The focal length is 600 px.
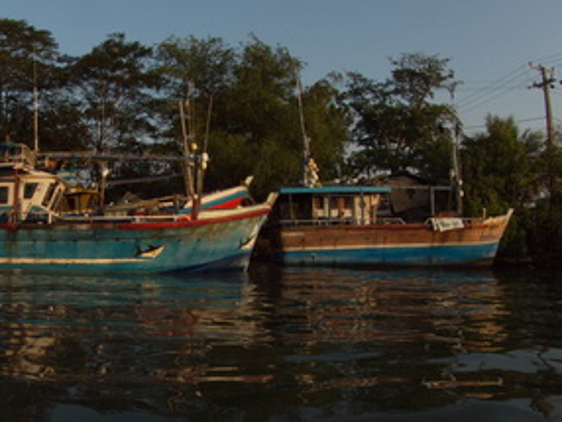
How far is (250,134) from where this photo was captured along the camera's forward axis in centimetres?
3045

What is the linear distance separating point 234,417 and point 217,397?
420mm

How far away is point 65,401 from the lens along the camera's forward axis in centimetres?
334

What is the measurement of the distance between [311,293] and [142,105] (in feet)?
76.2

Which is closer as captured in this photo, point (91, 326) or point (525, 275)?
point (91, 326)

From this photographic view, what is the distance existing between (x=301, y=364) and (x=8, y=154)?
638 inches

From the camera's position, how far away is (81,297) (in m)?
9.51

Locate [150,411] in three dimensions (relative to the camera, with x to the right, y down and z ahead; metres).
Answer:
(-0.73, 1.13, 3.24)

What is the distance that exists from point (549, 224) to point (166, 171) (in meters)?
16.6

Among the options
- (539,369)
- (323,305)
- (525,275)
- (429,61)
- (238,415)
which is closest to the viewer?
(238,415)

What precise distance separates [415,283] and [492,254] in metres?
9.37

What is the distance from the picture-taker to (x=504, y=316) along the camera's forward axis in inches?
335

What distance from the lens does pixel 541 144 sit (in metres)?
31.5

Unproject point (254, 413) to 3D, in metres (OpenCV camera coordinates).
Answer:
(-0.15, 1.13, 3.30)

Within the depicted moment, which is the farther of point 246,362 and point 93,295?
point 93,295

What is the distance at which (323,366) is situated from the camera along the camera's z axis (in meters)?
4.64

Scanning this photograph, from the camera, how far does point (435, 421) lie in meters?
3.29

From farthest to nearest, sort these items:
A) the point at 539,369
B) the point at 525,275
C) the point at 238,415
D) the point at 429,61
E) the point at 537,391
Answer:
the point at 429,61, the point at 525,275, the point at 539,369, the point at 537,391, the point at 238,415

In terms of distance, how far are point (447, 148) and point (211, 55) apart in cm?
1272

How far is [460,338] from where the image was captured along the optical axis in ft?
20.8

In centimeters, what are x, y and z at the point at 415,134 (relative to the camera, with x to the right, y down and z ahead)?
(749, -427, 3787)

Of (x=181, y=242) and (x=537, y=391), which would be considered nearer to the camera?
(x=537, y=391)

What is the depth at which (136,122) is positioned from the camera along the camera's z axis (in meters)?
31.9
